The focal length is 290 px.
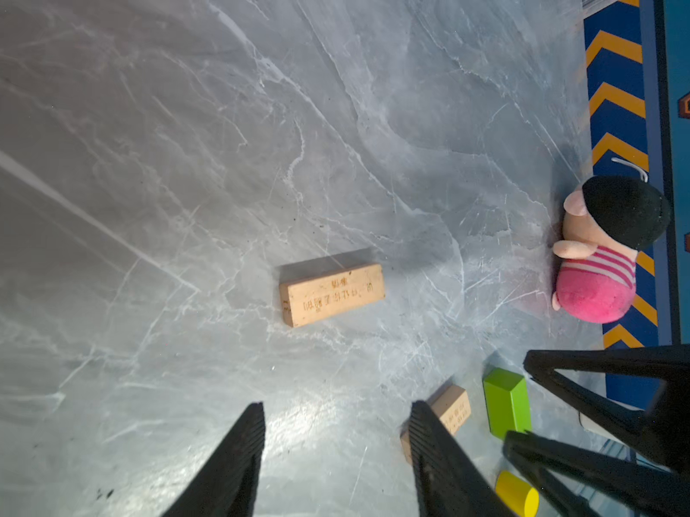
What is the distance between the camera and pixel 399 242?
9.61 inches

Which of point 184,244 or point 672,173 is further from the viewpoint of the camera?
point 672,173

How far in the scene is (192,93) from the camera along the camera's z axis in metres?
0.157

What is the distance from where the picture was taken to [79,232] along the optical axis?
13.2 cm

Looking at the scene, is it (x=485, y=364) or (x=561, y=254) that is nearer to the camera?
(x=485, y=364)

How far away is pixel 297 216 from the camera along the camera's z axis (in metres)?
0.192

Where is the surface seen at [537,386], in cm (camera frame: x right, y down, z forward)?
(24.7, 15.3, 38.0)

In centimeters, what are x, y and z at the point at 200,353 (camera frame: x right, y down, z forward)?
(-8.1, 4.9, 16.1)

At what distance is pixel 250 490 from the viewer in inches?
3.21

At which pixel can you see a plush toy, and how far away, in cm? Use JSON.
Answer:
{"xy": [598, 250], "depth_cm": 36.5}

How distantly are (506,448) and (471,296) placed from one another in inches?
6.73

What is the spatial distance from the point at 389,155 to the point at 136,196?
0.176 metres

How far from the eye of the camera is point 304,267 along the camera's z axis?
0.640 feet

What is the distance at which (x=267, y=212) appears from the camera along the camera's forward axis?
0.594 ft

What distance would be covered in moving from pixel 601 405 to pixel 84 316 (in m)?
0.284

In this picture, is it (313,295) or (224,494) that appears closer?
(224,494)

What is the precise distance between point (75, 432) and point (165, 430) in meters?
0.037

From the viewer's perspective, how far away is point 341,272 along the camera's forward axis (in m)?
0.195
